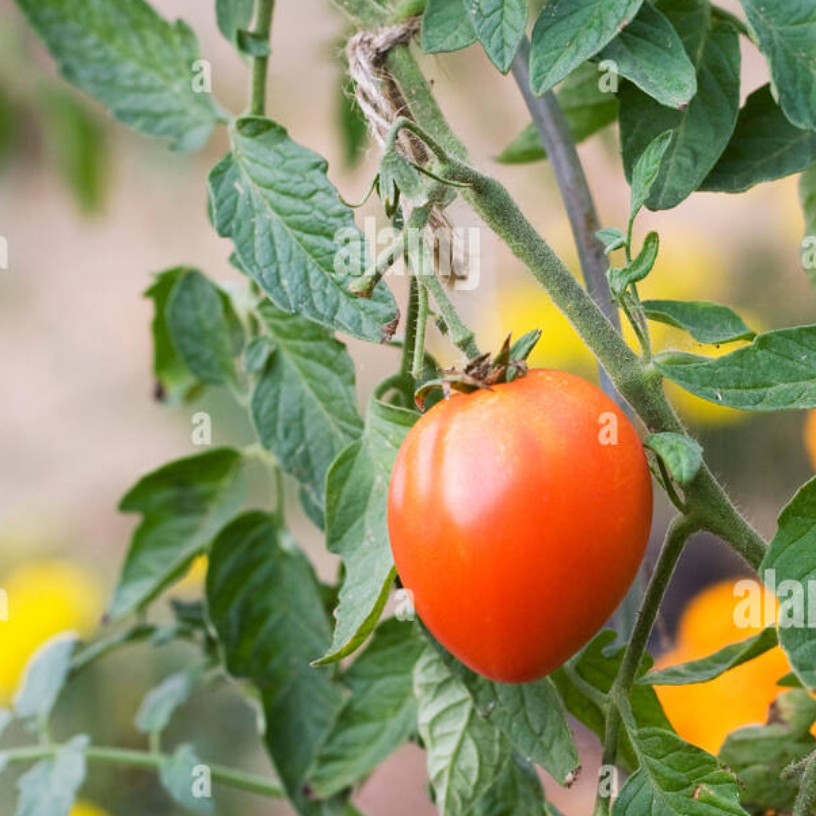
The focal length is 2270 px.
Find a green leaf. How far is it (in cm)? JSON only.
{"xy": [278, 649], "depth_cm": 60.9}
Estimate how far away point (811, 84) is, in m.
0.54
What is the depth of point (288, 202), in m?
0.54
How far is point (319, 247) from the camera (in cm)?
52.6
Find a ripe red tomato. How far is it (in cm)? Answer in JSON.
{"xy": [519, 521], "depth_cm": 49.6}
